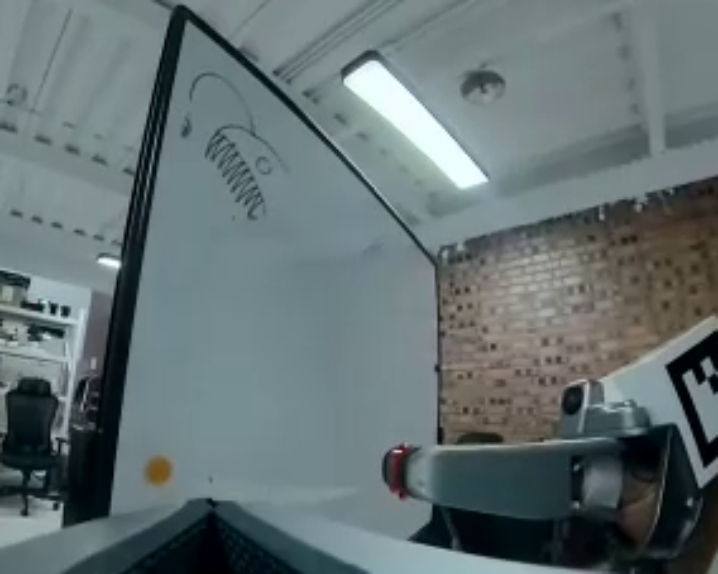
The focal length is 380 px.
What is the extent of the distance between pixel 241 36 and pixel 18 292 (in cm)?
338.4

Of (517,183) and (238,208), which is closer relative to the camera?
(238,208)

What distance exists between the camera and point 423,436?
3.755 feet

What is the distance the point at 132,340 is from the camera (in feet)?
1.034

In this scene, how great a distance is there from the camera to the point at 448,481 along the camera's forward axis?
0.563 ft

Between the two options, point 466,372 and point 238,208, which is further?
point 466,372

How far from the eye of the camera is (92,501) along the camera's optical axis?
242 millimetres

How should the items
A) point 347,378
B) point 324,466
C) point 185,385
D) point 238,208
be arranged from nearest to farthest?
1. point 185,385
2. point 238,208
3. point 324,466
4. point 347,378

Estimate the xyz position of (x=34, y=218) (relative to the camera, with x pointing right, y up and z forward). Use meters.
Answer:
(-3.294, 0.816, 3.002)

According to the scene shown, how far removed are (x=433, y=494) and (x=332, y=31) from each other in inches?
82.46

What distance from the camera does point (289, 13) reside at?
5.353 ft

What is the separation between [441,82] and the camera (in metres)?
2.150

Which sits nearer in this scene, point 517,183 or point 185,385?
point 185,385

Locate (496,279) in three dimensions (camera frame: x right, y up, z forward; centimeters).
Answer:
(98.1, 5.8, 285.9)

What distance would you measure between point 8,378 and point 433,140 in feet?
14.842

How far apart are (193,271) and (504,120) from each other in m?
2.571

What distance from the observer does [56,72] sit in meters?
1.580

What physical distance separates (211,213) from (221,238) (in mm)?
34

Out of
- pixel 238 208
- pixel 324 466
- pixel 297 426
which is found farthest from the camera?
pixel 324 466

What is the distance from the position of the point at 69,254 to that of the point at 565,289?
446.6cm

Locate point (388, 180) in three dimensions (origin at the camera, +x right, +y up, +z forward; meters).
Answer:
(0.225, 0.754, 2.821)

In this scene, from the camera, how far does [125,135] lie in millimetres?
2214

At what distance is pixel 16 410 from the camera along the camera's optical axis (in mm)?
2188
